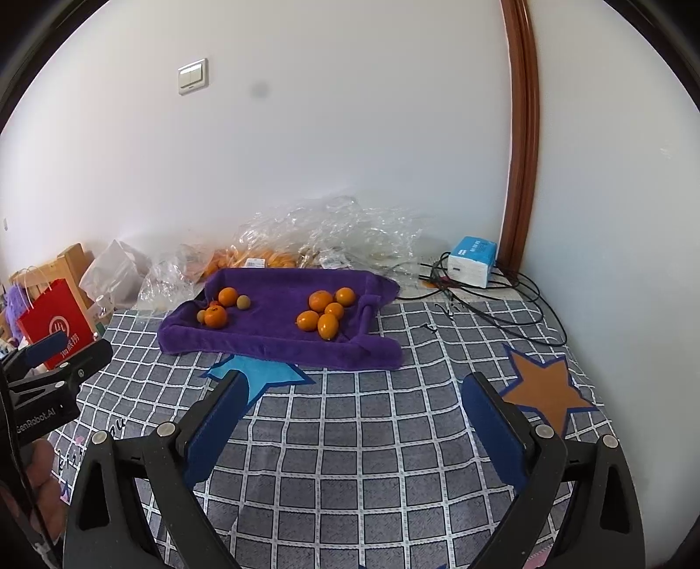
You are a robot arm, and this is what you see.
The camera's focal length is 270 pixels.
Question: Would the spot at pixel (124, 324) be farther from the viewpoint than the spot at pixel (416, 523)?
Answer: Yep.

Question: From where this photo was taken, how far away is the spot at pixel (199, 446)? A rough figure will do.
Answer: 64 millimeters.

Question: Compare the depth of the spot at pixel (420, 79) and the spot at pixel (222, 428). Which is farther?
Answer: The spot at pixel (420, 79).

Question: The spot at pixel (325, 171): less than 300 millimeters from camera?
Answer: Nope.

